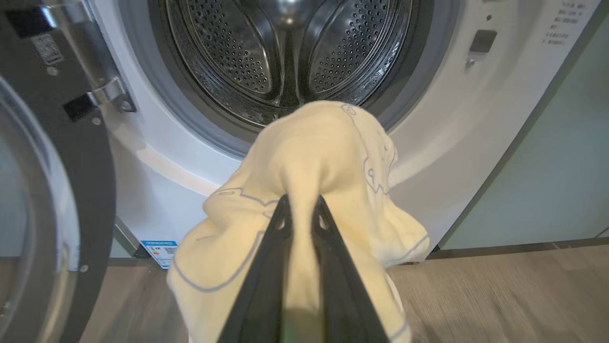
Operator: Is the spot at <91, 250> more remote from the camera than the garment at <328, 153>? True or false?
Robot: True.
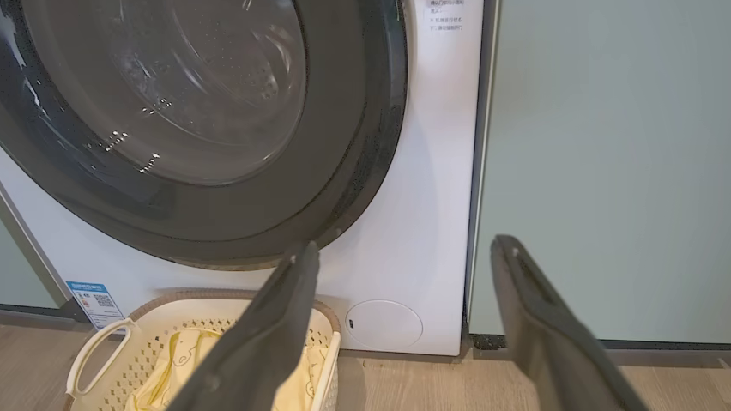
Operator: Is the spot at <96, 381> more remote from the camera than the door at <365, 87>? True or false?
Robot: True.
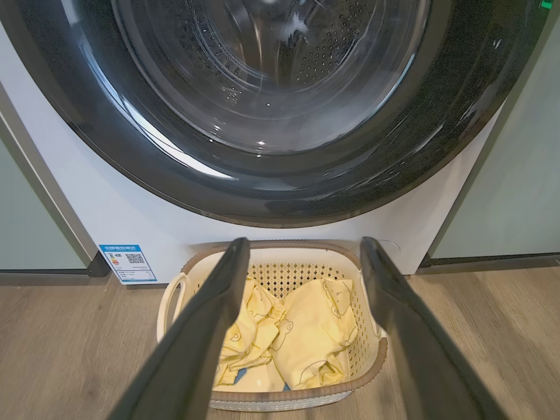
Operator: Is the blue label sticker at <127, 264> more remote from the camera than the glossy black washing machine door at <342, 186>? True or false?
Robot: True.
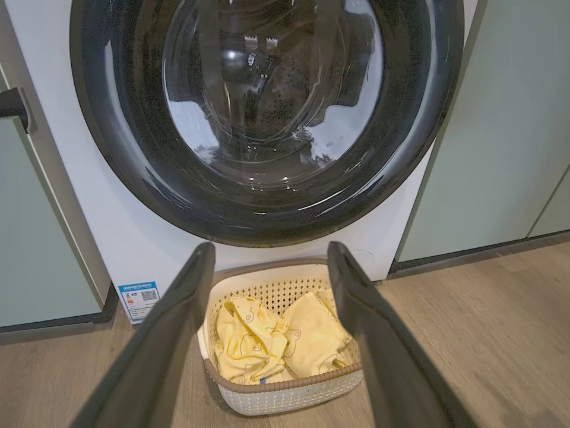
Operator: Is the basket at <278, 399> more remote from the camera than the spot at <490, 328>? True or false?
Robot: False.
